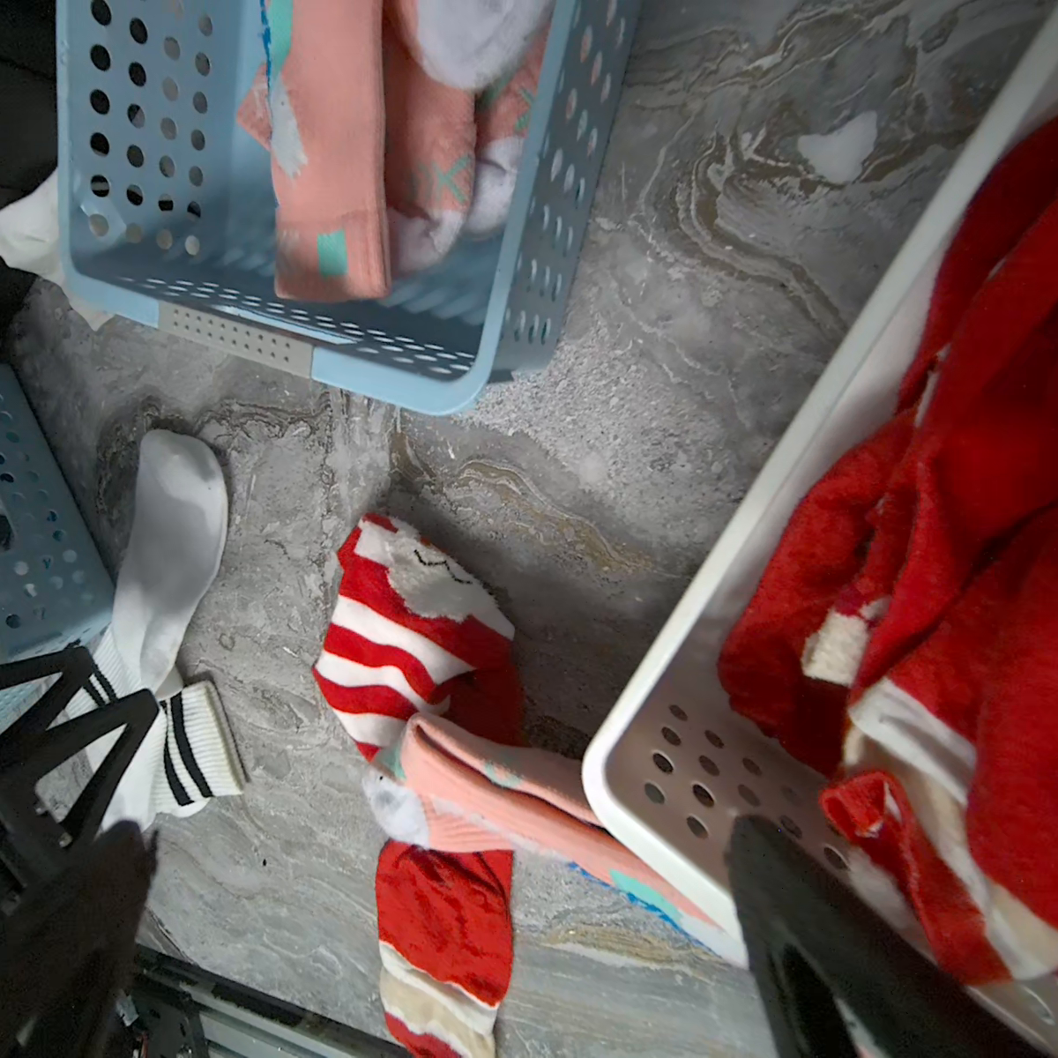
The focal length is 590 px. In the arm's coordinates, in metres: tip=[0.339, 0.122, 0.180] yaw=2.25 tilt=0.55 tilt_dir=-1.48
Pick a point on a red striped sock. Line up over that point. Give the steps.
Red striped sock: at (422, 633)
Where the gripper would land: (638, 584)
Offset right in the picture ≈ -0.082 m
Offset up in the picture ≈ -0.022 m
Picture right, in the arm's axes = (cos(yaw), sin(yaw)) = (cos(2.25), sin(2.25)) = (-0.628, 0.778)
Picture up, in the arm's axes = (-sin(yaw), cos(yaw)) = (-0.778, -0.628)
Move = offset right × picture right + offset up × picture up = -0.082 × (-0.628, 0.778) + (-0.022) × (-0.778, -0.628) = (0.069, -0.050) m
New position = tip + move = (0.339, 0.122) + (0.069, -0.050) = (0.408, 0.072) m
Length of the move = √(0.069² + (-0.050)²) = 0.085 m
Lined up to begin with (within 0.02 m)? 0.085 ≥ 0.02, so no
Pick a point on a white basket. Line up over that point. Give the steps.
White basket: at (681, 765)
Where the gripper would land: (638, 584)
Offset right in the picture ≈ 0.025 m
Offset up in the picture ≈ -0.044 m
Picture right, in the arm's axes = (cos(yaw), sin(yaw)) = (cos(2.25), sin(2.25)) = (-0.628, 0.778)
Picture up, in the arm's axes = (-sin(yaw), cos(yaw)) = (-0.778, -0.628)
Move = offset right × picture right + offset up × picture up = 0.025 × (-0.628, 0.778) + (-0.044) × (-0.778, -0.628) = (0.019, 0.047) m
New position = tip + move = (0.339, 0.122) + (0.019, 0.047) = (0.358, 0.169) m
Length of the move = √(0.019² + 0.047²) = 0.051 m
Lined up to begin with (within 0.02 m)? 0.051 ≥ 0.02, so no
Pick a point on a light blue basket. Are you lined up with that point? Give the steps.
Light blue basket: at (164, 204)
Where the gripper would land: (638, 584)
Offset right in the picture ≈ -0.224 m
Offset up in the picture ≈ 0.157 m
Picture right, in the arm's axes = (cos(yaw), sin(yaw)) = (cos(2.25), sin(2.25)) = (-0.628, 0.778)
Picture up, in the arm's axes = (-sin(yaw), cos(yaw)) = (-0.778, -0.628)
Move = offset right × picture right + offset up × picture up = -0.224 × (-0.628, 0.778) + 0.157 × (-0.778, -0.628) = (0.019, -0.273) m
New position = tip + move = (0.339, 0.122) + (0.019, -0.273) = (0.358, -0.151) m
Length of the move = √(0.019² + (-0.273)²) = 0.274 m
Lined up (within 0.02 m)? 0.274 ≥ 0.02, so no
